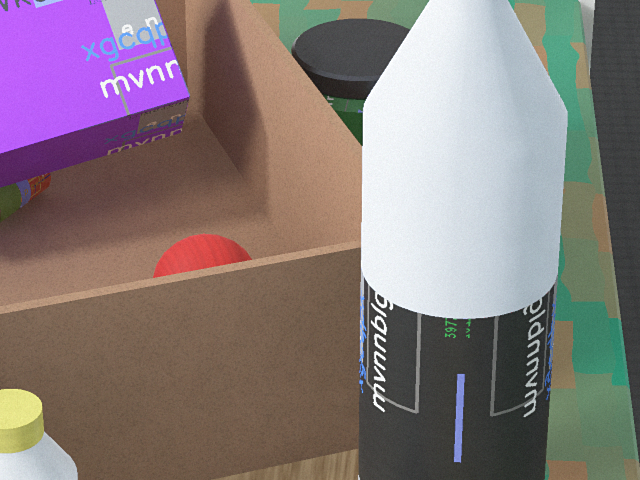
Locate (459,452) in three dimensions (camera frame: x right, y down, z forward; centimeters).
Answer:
(6.2, 9.5, 104.5)

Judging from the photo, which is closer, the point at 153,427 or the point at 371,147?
the point at 371,147

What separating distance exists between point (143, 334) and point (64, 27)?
0.277 metres

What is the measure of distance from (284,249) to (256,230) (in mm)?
27

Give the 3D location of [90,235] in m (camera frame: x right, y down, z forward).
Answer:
(-0.134, -0.003, 1.361)

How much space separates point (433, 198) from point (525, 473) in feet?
0.522

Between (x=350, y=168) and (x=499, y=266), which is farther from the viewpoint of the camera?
(x=350, y=168)

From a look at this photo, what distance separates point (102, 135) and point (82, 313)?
26.0 cm

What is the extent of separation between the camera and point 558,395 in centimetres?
123.1

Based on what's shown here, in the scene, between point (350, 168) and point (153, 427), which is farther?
point (350, 168)

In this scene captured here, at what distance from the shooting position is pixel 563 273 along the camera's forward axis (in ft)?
4.381

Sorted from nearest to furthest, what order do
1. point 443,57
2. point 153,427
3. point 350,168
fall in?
point 443,57, point 153,427, point 350,168

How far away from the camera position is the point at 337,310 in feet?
3.741

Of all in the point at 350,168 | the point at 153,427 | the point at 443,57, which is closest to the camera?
the point at 443,57

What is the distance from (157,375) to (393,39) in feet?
1.037

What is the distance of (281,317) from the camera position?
3.710ft

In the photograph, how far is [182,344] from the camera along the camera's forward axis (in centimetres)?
111.9

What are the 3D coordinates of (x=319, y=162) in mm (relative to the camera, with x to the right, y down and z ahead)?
(0, -42, 1265)

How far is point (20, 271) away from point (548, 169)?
434 mm

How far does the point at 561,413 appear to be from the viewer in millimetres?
1217

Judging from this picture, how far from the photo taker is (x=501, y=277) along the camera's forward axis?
1.001 meters

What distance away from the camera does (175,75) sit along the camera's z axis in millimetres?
1323

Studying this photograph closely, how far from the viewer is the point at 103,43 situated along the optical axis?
1323 mm
